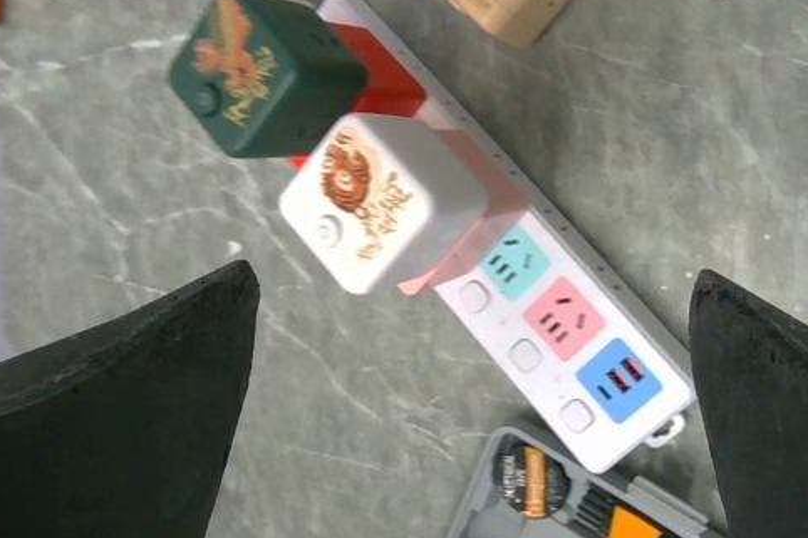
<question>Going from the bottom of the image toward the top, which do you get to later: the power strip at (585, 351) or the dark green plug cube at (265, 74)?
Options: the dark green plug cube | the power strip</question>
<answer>the dark green plug cube</answer>
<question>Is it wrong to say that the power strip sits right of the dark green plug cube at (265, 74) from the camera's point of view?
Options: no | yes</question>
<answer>no</answer>
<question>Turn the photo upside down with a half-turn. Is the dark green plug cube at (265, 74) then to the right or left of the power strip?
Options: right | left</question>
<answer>right</answer>
